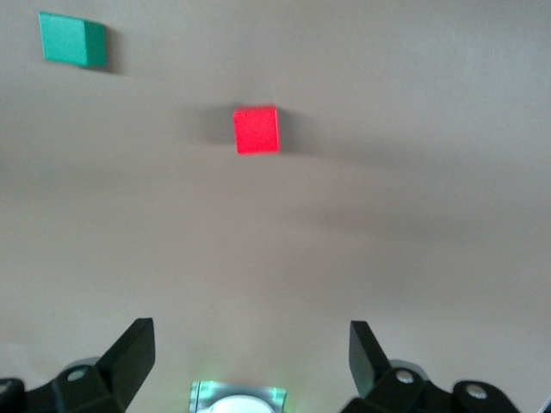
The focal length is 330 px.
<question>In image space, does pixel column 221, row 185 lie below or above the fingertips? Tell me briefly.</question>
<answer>In the picture, pixel column 221, row 185 is above the fingertips.</answer>
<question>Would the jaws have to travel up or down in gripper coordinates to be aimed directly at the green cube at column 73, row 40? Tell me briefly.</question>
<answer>The gripper should go up.</answer>
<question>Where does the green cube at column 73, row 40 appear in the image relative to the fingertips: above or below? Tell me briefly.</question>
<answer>The green cube at column 73, row 40 appears above the fingertips in the image.</answer>
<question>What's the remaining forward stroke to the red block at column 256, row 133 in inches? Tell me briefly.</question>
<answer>Close to 11 inches.</answer>
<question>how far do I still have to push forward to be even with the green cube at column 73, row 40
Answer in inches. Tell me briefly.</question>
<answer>Looks like 9 inches.</answer>
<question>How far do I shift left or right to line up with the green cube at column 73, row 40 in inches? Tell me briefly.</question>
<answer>9 inches left, more or less.</answer>
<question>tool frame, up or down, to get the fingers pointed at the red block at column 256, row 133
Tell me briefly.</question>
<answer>Move up.</answer>
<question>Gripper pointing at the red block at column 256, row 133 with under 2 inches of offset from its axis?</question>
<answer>Nope.</answer>
